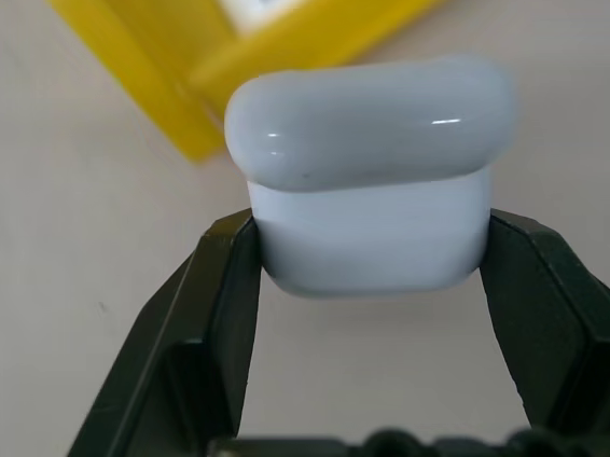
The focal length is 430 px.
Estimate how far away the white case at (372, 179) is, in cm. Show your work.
True span ≈ 4.7 cm
Opposite edges: (248, 190), (487, 169)
Span in the image = √((487 − 248)² + (190 − 169)²) = 240 px
Distance from the camera = focal length × true span / span in the image = 430 × 4.7 / 240 = 8.4 cm
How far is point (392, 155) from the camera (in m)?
0.074
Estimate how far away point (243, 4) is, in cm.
13.8
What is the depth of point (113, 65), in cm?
10.1
